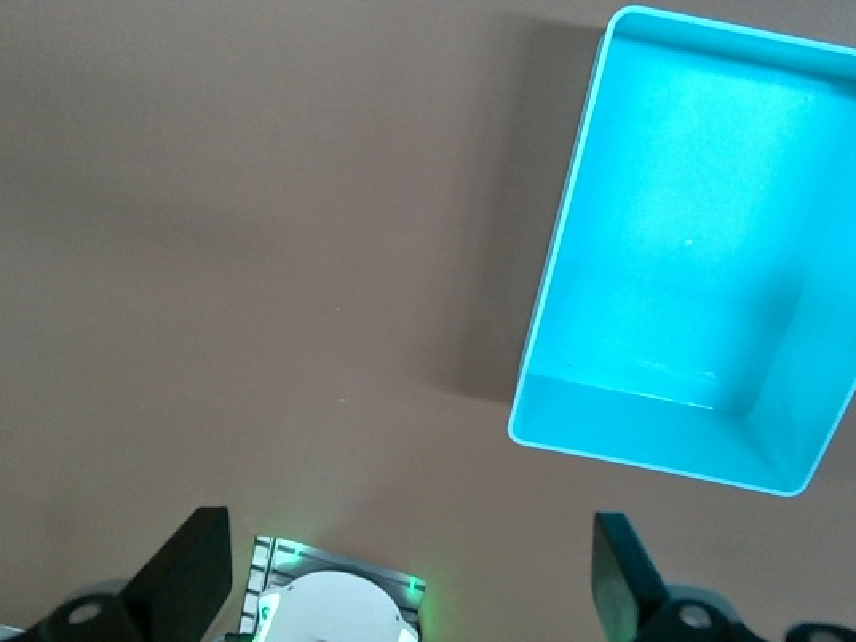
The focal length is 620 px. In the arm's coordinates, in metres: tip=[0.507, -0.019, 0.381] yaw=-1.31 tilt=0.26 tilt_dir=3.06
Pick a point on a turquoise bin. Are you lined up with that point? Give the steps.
Turquoise bin: at (762, 184)
Where the gripper would land: (481, 207)
Offset right in the picture ≈ 0.227 m
Offset up in the picture ≈ 0.021 m
Picture right, in the arm's axes = (cos(yaw), sin(yaw)) = (cos(-1.31), sin(-1.31)) = (0.258, -0.966)
Picture up, in the arm's axes = (-sin(yaw), cos(yaw)) = (0.966, 0.258)
Move = offset right × picture right + offset up × picture up = 0.227 × (0.258, -0.966) + 0.021 × (0.966, 0.258) = (0.079, -0.214) m
Target = tip + move = (0.507, -0.019) + (0.079, -0.214) = (0.586, -0.233) m
Distance to move = √(0.079² + (-0.214)²) = 0.228 m
Lined up (within 0.02 m)? 0.228 ≥ 0.02, so no
